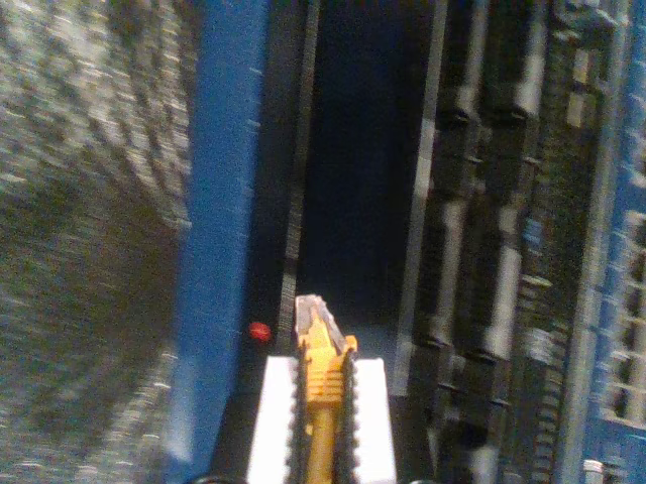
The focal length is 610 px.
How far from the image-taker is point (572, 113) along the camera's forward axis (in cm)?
26.6

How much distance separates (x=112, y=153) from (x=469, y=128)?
6.56 inches

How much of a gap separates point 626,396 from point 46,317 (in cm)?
25.0

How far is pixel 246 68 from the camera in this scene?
1.084 feet

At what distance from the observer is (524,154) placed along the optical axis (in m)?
0.273

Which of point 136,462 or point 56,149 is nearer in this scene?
point 56,149

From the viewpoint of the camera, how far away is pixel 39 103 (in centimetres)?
25.8

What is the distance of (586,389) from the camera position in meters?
0.259

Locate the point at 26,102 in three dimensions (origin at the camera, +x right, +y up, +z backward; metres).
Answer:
(-0.125, 0.057, -0.255)

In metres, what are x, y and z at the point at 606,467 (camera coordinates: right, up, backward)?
(0.114, -0.095, -0.257)

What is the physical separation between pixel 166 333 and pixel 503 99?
0.204 meters

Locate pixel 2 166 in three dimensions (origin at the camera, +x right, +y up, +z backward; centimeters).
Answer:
(-13.3, 3.0, -25.2)

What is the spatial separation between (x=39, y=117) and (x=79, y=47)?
0.114 ft

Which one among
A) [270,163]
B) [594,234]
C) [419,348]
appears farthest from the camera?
[270,163]

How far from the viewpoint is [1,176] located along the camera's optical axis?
0.252 meters

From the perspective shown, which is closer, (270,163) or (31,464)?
(31,464)

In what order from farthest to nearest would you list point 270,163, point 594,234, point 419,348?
point 270,163, point 419,348, point 594,234

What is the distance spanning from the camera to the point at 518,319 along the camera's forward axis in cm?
27.2

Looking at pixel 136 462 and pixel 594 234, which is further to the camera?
pixel 136 462

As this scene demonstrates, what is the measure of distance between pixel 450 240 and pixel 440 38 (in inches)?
3.84

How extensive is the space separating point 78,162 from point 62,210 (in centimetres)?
2.2

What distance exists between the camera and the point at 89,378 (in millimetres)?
293

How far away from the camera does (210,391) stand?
34.5 cm
